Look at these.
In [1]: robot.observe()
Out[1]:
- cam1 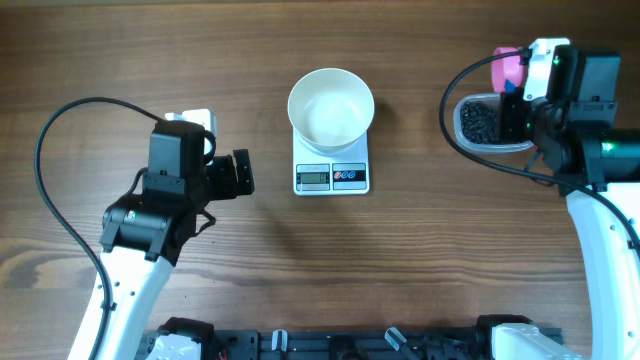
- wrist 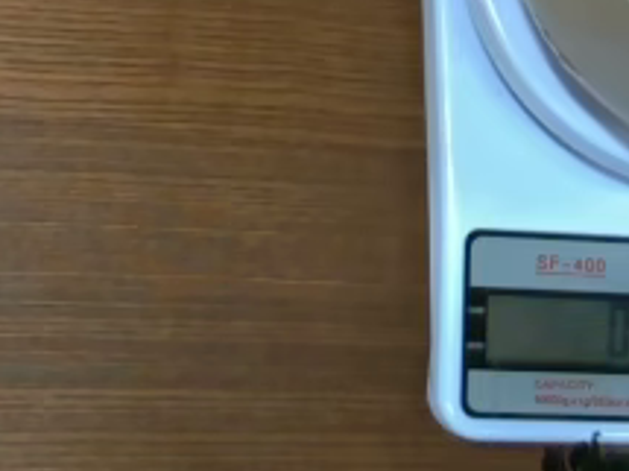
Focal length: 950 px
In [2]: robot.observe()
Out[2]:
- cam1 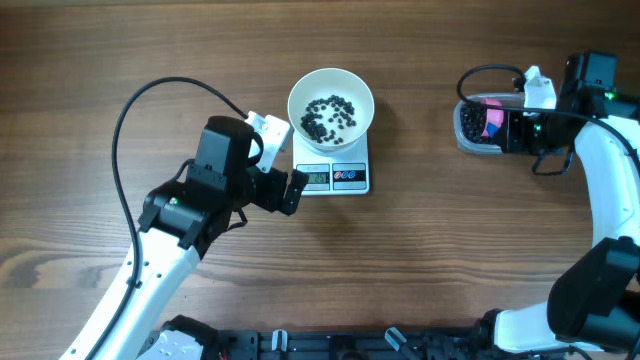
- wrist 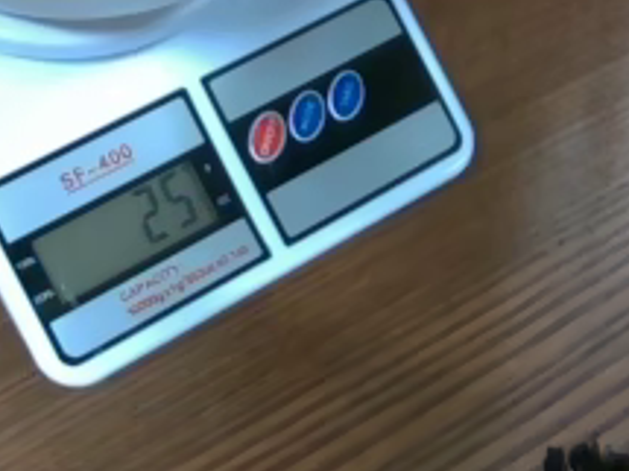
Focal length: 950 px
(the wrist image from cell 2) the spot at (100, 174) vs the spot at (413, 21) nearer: the spot at (100, 174)
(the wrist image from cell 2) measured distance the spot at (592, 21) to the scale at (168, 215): 174 mm
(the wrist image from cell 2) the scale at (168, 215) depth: 270 mm
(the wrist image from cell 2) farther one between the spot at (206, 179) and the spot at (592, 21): the spot at (592, 21)
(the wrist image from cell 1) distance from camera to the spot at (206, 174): 299 mm
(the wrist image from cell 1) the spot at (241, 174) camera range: 302 mm
